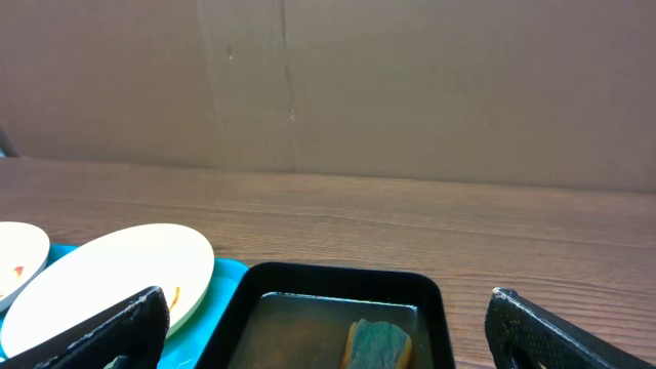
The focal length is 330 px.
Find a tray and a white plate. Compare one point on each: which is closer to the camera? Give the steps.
Tray: pixel (297, 303), depth ≈ 33.6 cm
White plate: pixel (154, 254), depth ≈ 38.8 cm
Comparison: 33.6 < 38.8
Answer: tray
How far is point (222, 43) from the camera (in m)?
0.573
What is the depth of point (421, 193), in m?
0.570
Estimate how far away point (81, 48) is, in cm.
63.6
